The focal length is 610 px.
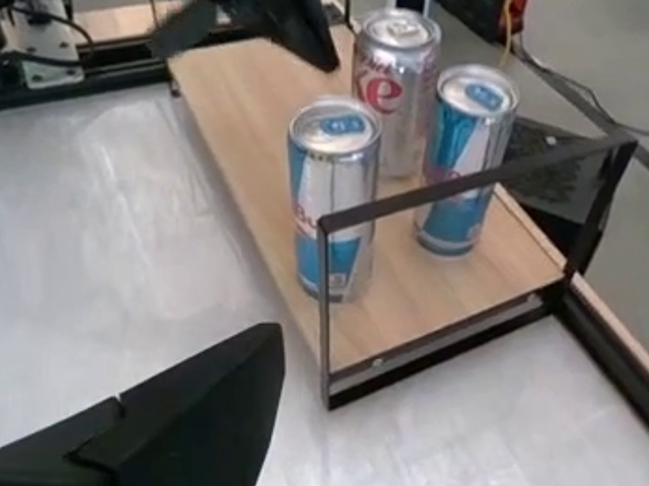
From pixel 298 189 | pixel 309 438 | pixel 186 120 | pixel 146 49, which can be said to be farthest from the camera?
pixel 146 49

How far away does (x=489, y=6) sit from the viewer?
2307 mm

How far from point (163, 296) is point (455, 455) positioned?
0.248 meters

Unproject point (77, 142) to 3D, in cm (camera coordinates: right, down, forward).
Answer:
(-22.5, -9.3, 61.0)

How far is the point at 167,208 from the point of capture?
0.550 m

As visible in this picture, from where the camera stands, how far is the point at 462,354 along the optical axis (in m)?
0.444

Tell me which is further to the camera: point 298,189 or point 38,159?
point 38,159

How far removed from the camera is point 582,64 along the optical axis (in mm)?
2301

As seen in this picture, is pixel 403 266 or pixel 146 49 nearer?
pixel 403 266

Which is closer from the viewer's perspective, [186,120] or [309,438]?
[309,438]

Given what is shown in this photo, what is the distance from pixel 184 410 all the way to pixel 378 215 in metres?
0.227

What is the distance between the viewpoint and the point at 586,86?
2193 mm

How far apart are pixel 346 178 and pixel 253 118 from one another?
0.818ft

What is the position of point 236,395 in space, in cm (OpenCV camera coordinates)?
(-1.2, 2.2, 8.9)

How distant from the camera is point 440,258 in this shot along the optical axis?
1.460 feet

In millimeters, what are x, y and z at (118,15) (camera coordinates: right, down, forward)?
(-232, -262, 749)

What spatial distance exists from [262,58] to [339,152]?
0.342 m

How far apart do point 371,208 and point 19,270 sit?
0.330m

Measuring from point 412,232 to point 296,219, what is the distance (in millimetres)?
129

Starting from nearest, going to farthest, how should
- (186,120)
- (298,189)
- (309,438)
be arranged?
(298,189) < (309,438) < (186,120)

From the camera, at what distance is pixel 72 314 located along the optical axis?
18.75 inches

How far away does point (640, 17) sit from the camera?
8.516 feet

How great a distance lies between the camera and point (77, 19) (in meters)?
0.733
